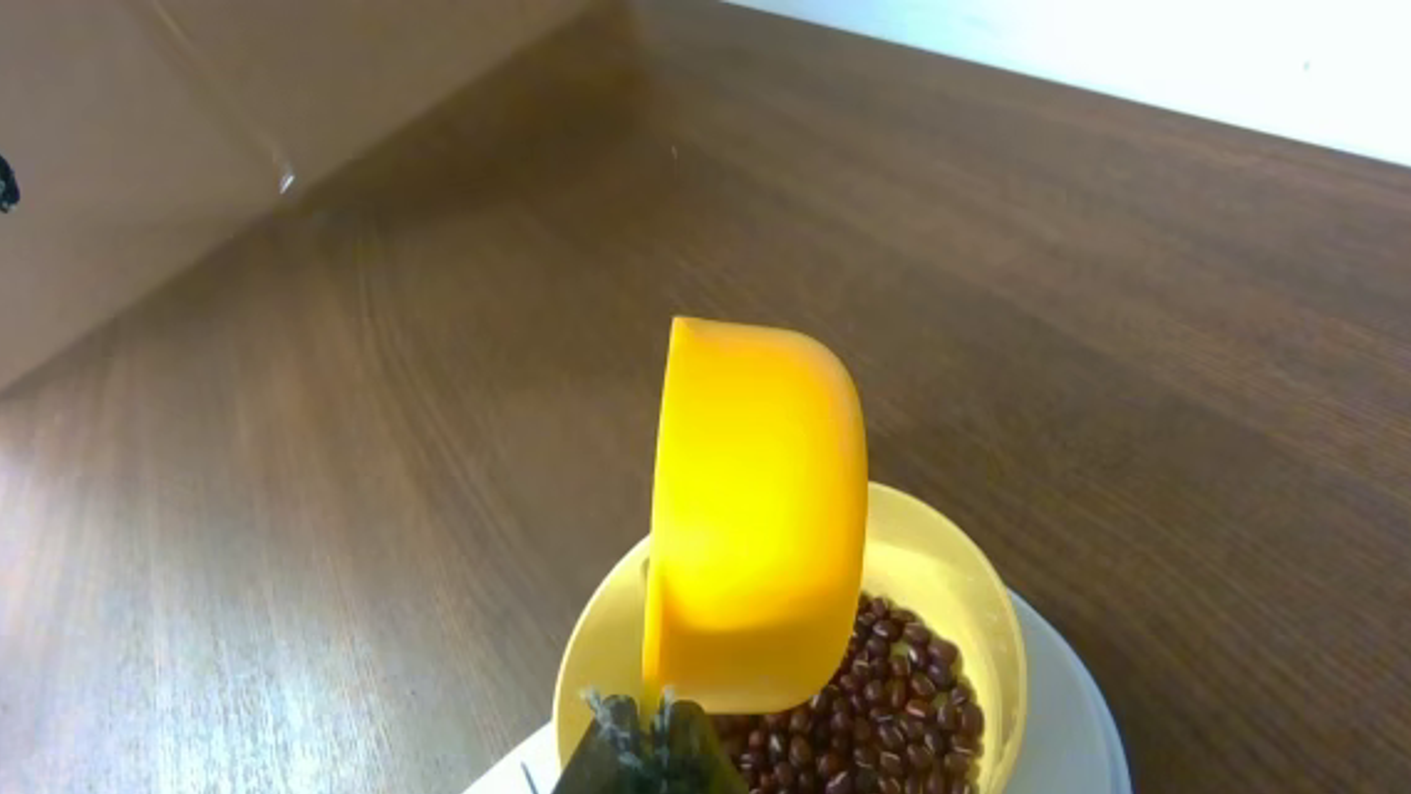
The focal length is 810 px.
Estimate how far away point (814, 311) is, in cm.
41.0
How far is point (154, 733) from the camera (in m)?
0.392
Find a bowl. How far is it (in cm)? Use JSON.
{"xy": [926, 566], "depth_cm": 22.4}
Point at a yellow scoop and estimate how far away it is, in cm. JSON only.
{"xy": [760, 475], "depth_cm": 11.2}
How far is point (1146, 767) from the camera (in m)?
0.230
